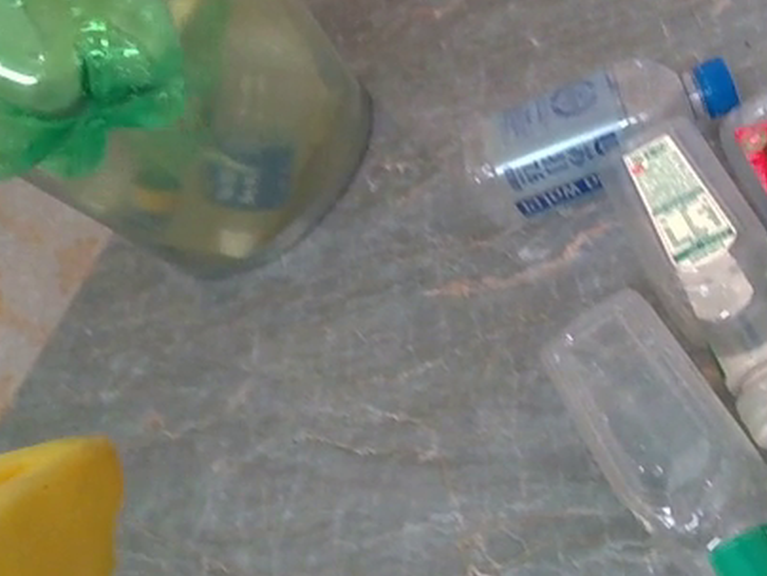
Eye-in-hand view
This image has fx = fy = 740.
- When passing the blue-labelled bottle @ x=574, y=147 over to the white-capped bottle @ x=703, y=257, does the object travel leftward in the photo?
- No.
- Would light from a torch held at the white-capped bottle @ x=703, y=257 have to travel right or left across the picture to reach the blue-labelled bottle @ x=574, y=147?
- Left.
